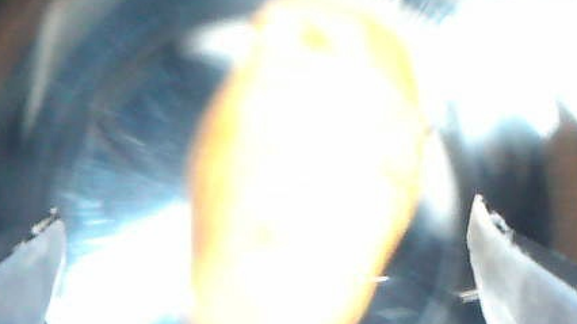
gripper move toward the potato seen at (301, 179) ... right: 0.5 centimeters; up: 0.8 centimeters; forward: 0.6 centimeters
